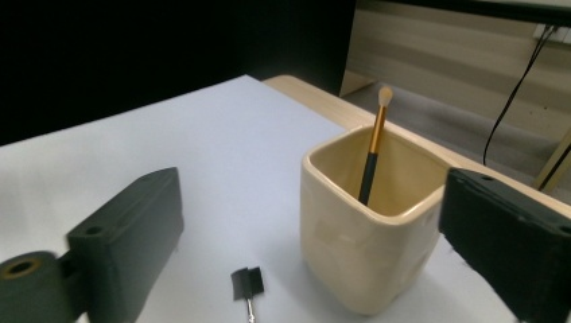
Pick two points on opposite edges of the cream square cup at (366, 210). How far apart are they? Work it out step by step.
Real size ≈ 13.4 cm
Edges: (342, 303), (388, 130)
Size in the image = sqrt((388 - 342)^2 + (303 - 130)^2) = 179 px
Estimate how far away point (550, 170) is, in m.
1.19
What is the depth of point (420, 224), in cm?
16.1
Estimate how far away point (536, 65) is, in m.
1.06
